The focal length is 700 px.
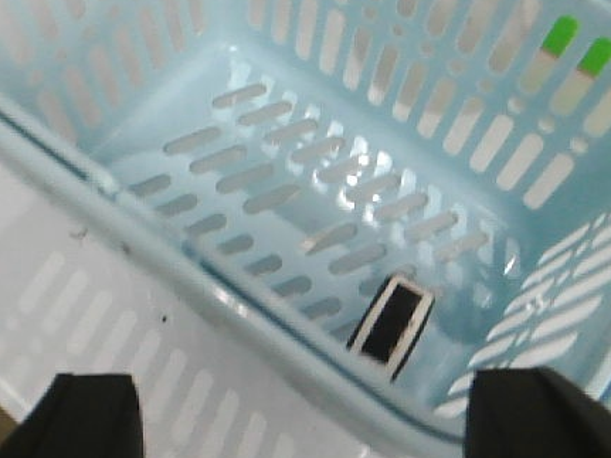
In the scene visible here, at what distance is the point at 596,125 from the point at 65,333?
0.303m

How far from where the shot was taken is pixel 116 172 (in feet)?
1.407

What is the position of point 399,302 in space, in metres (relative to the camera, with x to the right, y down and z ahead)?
(0.044, 0.035, 0.330)

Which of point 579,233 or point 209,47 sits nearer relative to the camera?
point 579,233

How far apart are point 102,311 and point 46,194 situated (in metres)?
0.174

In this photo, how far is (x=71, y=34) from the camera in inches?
14.03

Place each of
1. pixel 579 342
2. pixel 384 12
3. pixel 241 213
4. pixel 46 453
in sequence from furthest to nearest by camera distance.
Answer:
pixel 241 213, pixel 384 12, pixel 579 342, pixel 46 453

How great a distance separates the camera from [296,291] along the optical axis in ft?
1.334

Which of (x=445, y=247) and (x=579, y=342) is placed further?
(x=445, y=247)

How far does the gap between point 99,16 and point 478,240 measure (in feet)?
0.829

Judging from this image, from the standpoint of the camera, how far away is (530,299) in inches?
14.02

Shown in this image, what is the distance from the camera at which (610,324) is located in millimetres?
235

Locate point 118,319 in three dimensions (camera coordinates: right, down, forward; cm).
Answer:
(-10.8, 5.2, 40.0)

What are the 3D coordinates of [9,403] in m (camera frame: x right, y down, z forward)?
(-0.161, 0.095, 0.377)

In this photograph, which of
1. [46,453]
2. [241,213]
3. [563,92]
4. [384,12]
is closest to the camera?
[46,453]

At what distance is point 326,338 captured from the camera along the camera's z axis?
21.0cm

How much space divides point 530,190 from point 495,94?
6.8cm

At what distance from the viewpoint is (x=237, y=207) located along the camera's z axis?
426 mm

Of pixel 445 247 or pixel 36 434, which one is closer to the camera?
pixel 36 434

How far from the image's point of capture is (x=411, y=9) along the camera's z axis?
37.2cm

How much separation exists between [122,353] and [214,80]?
7.45 inches

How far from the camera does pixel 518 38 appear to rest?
1.161ft

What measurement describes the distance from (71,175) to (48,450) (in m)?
0.156
